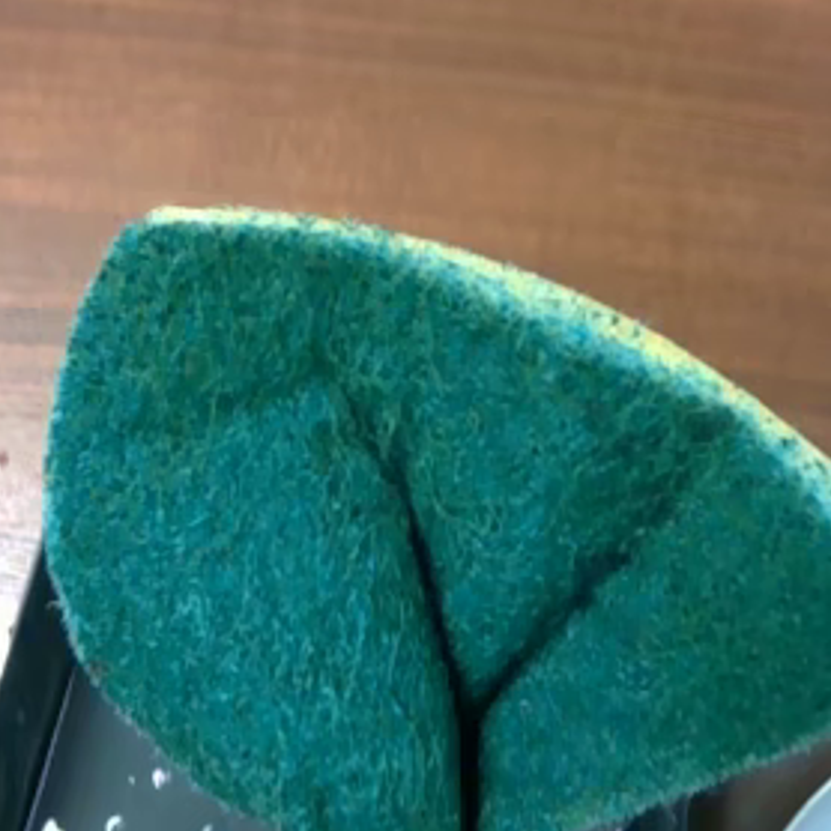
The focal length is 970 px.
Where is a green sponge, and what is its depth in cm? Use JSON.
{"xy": [488, 587], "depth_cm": 7.7}
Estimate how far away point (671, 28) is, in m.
0.402
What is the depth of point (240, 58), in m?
0.387
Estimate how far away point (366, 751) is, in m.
0.075
